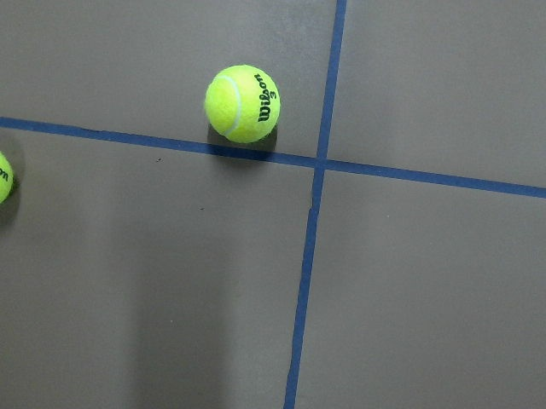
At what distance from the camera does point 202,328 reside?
0.381 metres

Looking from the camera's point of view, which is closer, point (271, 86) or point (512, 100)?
point (271, 86)

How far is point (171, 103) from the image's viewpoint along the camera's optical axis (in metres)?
0.393

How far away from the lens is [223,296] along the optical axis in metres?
0.382

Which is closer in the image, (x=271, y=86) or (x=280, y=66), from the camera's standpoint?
(x=271, y=86)

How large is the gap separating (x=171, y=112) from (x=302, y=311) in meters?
0.234

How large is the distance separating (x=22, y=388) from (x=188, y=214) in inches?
9.10

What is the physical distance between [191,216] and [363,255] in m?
0.172

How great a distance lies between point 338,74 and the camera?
0.394 meters

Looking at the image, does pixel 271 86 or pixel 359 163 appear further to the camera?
pixel 359 163

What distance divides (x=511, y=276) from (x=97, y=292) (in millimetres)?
403

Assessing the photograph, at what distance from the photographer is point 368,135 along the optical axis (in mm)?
391

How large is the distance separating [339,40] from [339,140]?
0.101 meters

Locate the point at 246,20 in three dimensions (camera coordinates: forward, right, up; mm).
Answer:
(397, -27, 184)

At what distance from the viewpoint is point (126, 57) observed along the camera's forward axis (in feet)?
1.297

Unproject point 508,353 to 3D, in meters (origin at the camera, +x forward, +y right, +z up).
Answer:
(0.380, 0.226, -0.145)

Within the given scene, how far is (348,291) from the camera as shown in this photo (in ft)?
1.255

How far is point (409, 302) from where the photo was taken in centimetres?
38.2

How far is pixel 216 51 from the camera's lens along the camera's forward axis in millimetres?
396

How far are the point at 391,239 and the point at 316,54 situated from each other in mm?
198

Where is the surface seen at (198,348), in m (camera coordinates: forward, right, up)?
(0.380, -0.073, -0.140)
